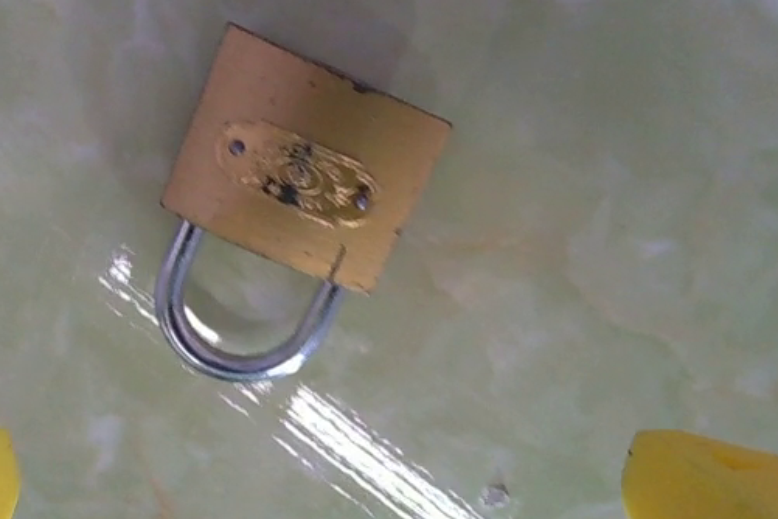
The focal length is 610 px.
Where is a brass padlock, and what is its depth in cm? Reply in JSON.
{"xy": [305, 163], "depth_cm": 11.9}
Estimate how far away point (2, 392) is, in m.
0.152
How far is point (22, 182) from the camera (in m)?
0.137
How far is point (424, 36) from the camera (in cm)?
12.7
